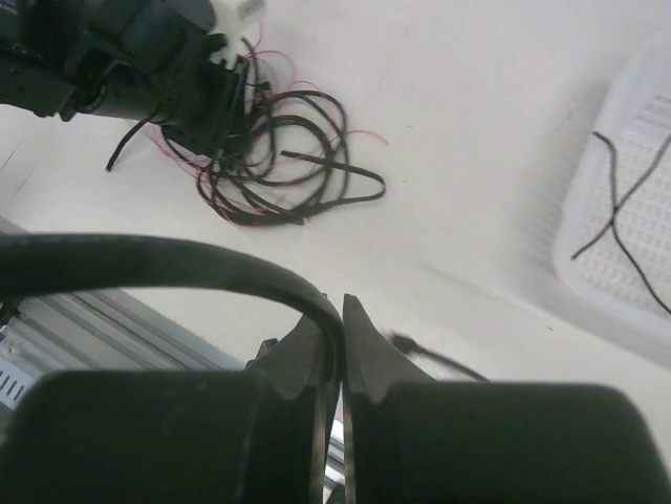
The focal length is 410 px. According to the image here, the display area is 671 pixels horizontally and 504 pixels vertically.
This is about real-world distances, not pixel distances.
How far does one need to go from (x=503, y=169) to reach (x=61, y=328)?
0.530m

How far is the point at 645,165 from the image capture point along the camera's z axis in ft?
1.426

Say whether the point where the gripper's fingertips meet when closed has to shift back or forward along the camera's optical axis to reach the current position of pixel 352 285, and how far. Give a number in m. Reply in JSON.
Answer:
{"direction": "forward", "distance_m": 0.289}

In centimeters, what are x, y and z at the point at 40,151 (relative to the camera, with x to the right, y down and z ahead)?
(-38.2, -13.6, 52.1)

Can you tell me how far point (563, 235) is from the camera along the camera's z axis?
0.325 metres

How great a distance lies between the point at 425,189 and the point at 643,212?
0.226 metres

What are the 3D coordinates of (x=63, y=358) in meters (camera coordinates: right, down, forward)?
(-0.305, 0.112, 0.451)

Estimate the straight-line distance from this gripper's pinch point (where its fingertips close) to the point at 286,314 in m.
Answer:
0.297

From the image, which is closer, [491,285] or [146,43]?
[146,43]

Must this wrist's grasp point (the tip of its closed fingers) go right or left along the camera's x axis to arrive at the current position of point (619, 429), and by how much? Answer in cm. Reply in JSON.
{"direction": "right", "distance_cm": 2.3}

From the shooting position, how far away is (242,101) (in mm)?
426

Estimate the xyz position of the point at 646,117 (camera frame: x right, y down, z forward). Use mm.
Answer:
(327, -148, 428)

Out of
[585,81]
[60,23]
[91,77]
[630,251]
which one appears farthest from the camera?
[585,81]

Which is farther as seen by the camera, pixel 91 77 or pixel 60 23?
pixel 91 77

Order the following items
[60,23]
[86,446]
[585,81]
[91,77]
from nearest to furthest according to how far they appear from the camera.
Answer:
[86,446]
[60,23]
[91,77]
[585,81]

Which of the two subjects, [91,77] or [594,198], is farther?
[594,198]

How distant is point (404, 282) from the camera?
0.434m

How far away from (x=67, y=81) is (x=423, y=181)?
336 mm

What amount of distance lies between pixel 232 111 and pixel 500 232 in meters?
0.306

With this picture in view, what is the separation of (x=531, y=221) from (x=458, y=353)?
0.162 m

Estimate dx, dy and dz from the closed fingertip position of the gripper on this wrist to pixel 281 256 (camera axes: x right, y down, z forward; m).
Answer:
(-0.060, -0.018, 0.304)

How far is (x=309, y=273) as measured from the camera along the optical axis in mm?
446

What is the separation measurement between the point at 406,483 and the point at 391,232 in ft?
1.386

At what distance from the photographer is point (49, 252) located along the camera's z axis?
41 millimetres

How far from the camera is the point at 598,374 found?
39.4cm

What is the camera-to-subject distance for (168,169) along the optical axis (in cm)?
49.4

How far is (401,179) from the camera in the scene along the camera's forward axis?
1.518 ft
